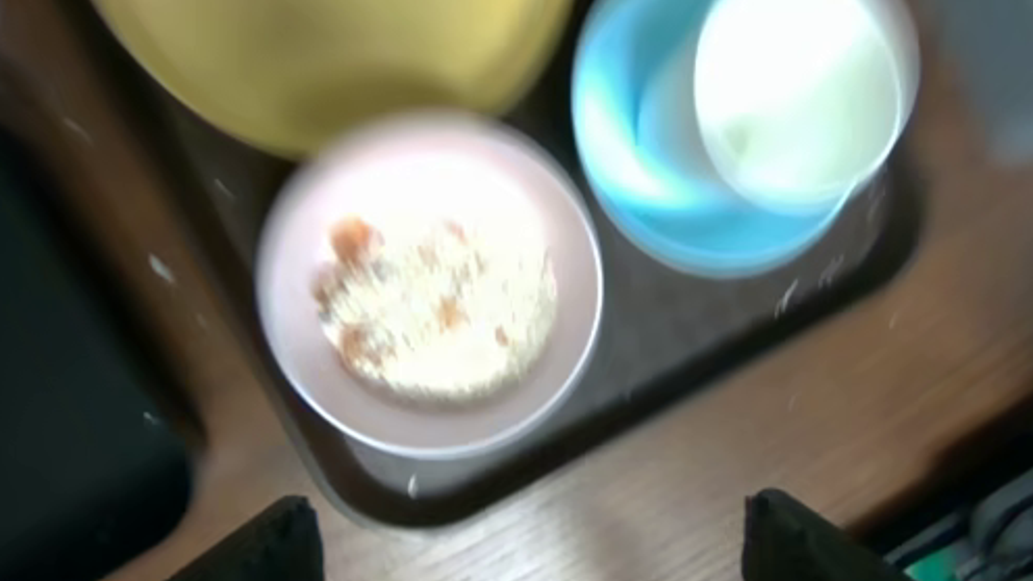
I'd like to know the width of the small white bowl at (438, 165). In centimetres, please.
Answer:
12.3 centimetres
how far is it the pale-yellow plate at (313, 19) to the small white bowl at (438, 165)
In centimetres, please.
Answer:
7.8 centimetres
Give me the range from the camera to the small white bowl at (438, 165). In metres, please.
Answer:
0.264 metres
